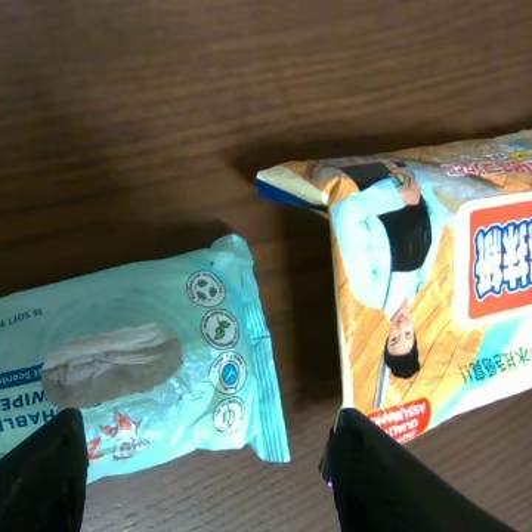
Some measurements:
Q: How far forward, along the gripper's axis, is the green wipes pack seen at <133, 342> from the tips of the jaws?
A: 56 mm
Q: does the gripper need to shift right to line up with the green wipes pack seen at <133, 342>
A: no
